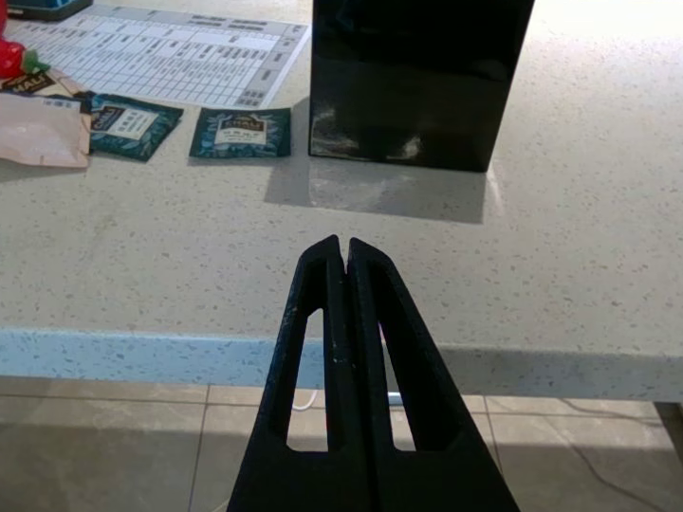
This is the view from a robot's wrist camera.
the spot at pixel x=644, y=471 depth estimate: 132 centimeters
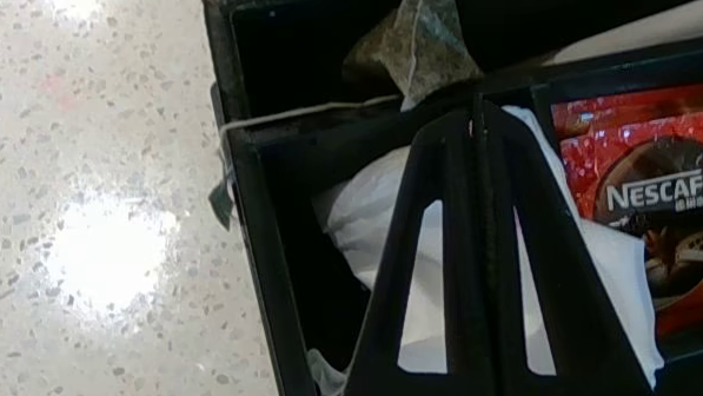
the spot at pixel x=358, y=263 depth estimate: 22 centimeters
